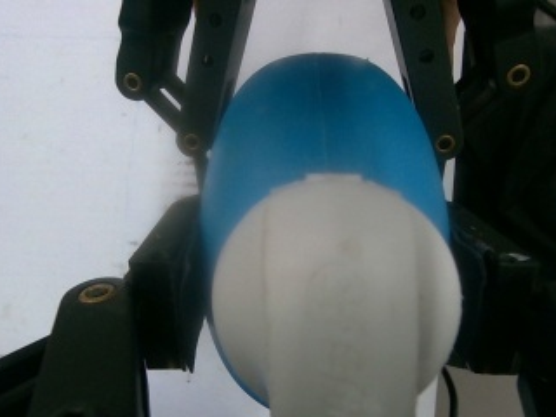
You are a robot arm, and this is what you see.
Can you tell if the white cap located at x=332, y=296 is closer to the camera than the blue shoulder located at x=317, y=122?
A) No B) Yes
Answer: B
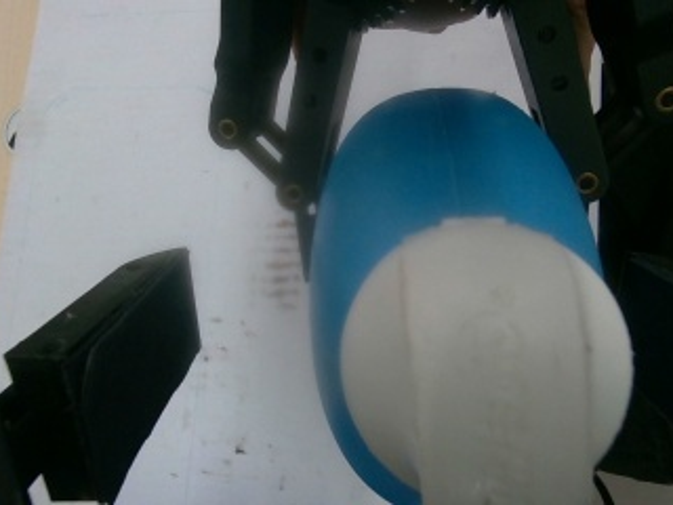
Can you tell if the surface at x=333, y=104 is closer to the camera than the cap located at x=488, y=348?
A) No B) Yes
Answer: A
